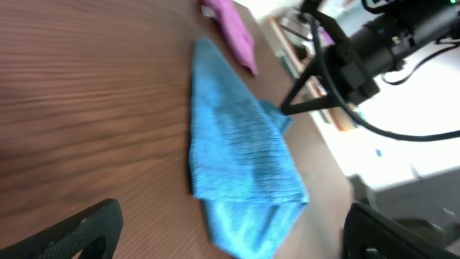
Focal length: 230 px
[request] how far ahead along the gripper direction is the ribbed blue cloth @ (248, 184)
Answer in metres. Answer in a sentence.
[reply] Ignoring sideways offset, the ribbed blue cloth @ (248, 184) is ahead of the fingertips along the gripper's pointing direction by 0.164 m.
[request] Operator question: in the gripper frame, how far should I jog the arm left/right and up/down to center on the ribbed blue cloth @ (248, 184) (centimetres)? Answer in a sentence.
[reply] To center the ribbed blue cloth @ (248, 184) on the tool axis, the gripper moves 2.2 cm to the right and 11.9 cm down.
